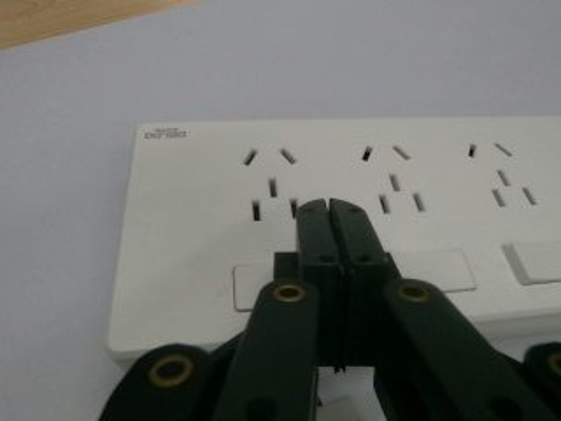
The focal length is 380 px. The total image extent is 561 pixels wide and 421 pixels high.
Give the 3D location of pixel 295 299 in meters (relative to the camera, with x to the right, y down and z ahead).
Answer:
(0.003, 0.016, 0.071)

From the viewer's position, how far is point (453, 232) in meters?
0.12

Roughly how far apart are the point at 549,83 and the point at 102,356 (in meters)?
0.27

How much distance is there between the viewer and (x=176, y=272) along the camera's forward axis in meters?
0.11

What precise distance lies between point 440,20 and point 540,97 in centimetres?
8.6

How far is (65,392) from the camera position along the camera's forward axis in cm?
11.1

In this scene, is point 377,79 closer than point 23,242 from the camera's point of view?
No

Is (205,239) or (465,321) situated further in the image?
(205,239)

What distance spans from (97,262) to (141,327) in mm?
47

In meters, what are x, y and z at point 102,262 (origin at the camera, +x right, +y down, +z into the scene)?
(-0.063, 0.018, 0.136)

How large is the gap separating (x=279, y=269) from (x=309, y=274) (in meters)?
0.01

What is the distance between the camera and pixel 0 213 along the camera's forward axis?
14.4cm

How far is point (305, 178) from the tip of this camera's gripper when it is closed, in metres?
0.03

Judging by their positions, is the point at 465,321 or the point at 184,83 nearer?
the point at 465,321

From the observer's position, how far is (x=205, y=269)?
11.1 centimetres

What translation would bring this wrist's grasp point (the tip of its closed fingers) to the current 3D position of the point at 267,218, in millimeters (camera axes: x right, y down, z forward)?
(-17, -4, 10)

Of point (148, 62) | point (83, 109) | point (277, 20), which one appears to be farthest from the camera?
point (277, 20)

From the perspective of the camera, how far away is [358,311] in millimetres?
77

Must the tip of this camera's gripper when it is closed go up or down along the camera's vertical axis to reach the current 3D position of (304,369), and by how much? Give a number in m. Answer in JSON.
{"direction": "down", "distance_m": 0.016}

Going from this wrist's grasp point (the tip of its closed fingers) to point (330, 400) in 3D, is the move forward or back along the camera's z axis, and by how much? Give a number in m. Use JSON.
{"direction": "back", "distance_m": 0.018}

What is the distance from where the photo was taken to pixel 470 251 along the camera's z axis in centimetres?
12.2

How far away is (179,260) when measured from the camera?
0.11m

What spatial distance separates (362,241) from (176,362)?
4.5cm

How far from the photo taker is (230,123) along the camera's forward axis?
146 mm

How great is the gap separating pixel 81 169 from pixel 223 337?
4.12 inches

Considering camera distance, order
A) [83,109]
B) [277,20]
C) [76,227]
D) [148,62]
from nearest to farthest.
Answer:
[76,227] → [83,109] → [148,62] → [277,20]

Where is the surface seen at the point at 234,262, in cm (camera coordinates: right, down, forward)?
(-1.4, 1.5, 11.3)
